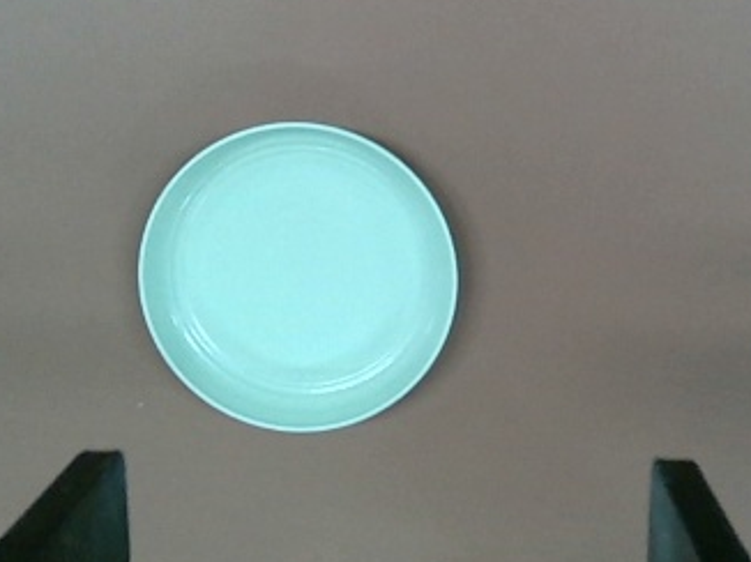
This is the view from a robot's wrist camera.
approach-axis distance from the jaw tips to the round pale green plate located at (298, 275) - 40.6cm
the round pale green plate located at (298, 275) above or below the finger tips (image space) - above
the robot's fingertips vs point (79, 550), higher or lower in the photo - higher
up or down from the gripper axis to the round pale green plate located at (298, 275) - down
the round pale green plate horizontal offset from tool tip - 8.6cm to the left
